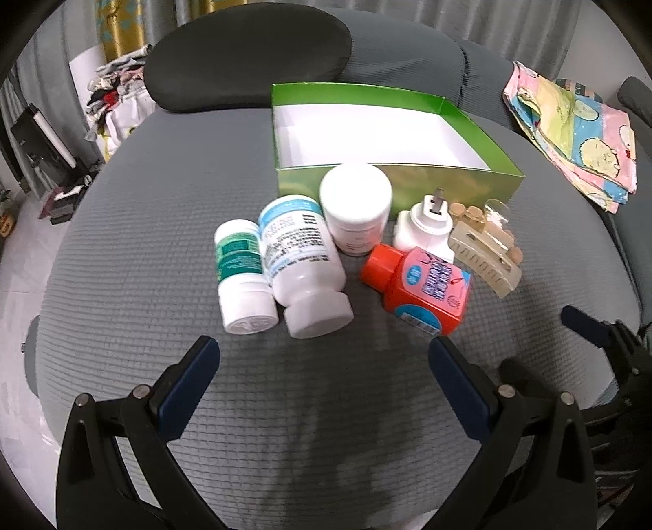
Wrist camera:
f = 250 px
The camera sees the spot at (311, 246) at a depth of 16.1 cm.
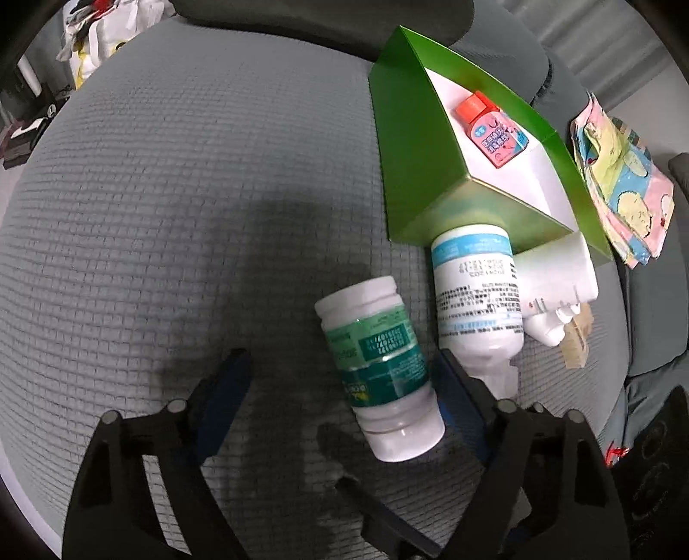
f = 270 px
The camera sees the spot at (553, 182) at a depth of 25.9 cm.
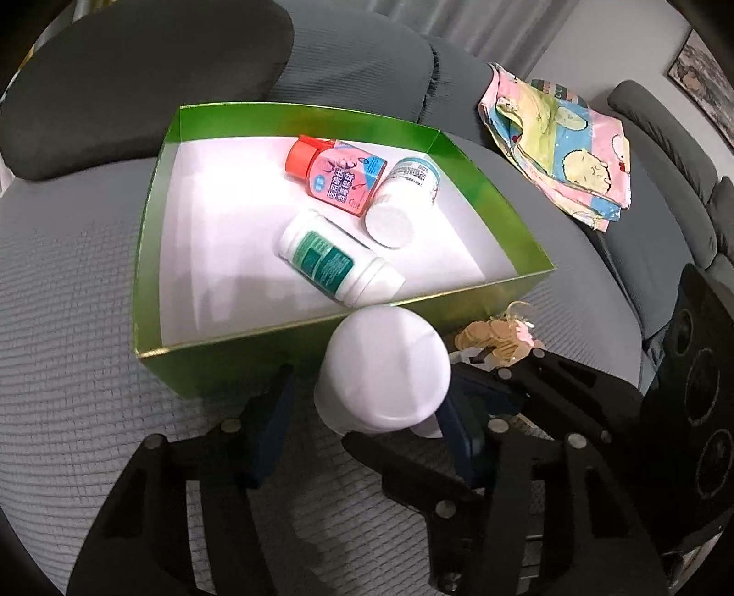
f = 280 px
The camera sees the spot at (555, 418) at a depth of 10.0 cm.
